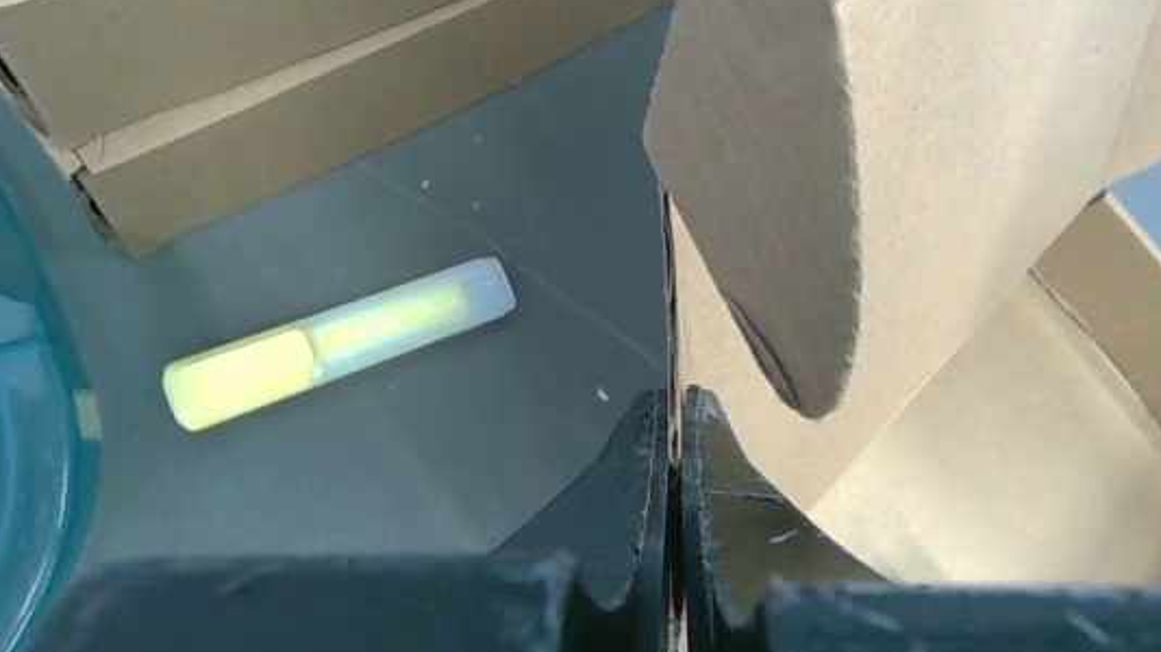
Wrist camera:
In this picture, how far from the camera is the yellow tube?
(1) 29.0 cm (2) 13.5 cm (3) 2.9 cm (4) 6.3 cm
1
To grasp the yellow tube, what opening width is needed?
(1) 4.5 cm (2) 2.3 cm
2
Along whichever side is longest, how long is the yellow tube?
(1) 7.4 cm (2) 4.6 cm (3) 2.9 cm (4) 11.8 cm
4
